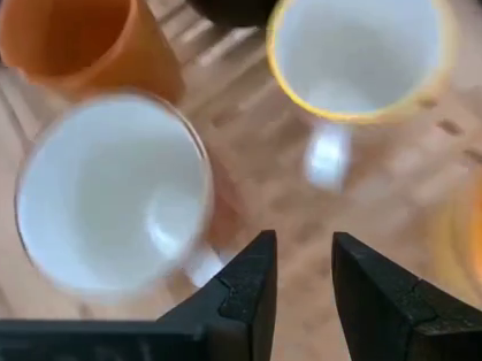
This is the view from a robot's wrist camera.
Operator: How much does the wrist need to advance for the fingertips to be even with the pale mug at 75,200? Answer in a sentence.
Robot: In the pointing direction, the distance still to close between the jaws and the pale mug at 75,200 is 7.1cm.
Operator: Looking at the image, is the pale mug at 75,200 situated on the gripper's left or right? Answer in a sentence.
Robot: The lateral correction needed for the pale mug at 75,200 is to the left.
